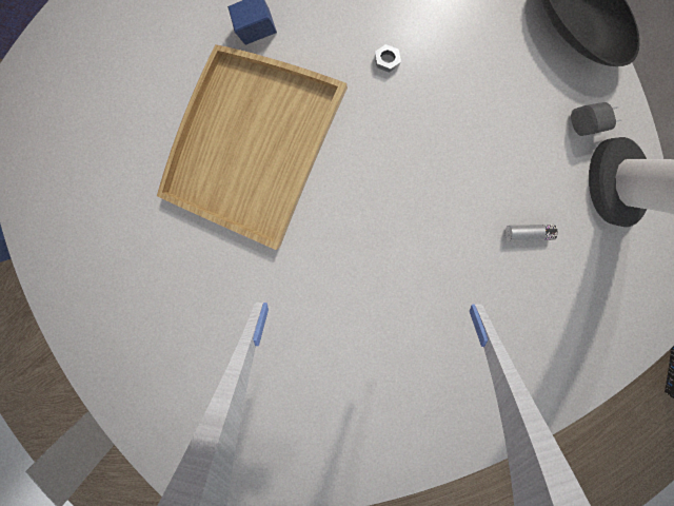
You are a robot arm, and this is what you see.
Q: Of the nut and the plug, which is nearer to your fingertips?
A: nut
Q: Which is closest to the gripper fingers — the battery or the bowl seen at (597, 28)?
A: battery
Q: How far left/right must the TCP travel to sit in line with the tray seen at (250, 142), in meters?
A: left: 0.092
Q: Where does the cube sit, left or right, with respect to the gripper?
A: left
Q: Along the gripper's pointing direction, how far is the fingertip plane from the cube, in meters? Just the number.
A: 0.173
